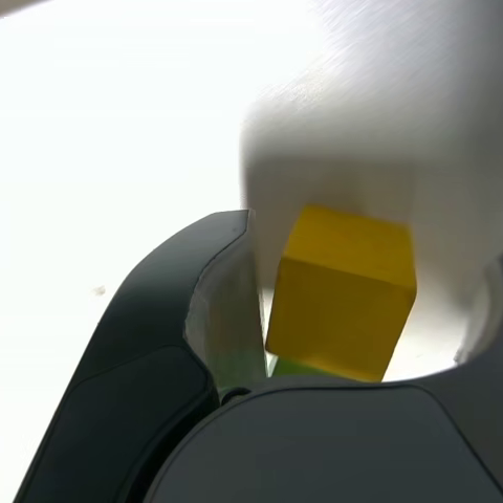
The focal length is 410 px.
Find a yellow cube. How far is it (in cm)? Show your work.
Pixel: (343, 294)
Endpoints: (277, 279), (410, 309)
Size in the image = √((410 - 277)² + (309 - 279)²) = 136 px
Real size ≈ 3.7 cm
Distance = focal length · real size / size in the image = 410 · 3.7 / 136 = 11.2 cm
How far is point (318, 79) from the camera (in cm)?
13.1
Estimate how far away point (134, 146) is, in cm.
16.1
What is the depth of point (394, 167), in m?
0.137
